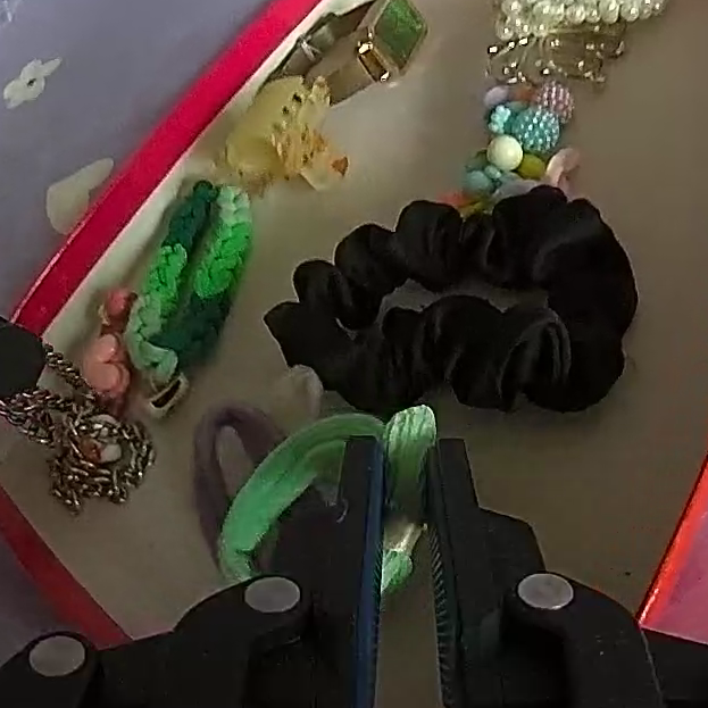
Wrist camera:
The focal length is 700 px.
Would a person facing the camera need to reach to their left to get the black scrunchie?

yes

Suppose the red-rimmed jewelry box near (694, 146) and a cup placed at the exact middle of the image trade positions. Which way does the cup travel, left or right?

right

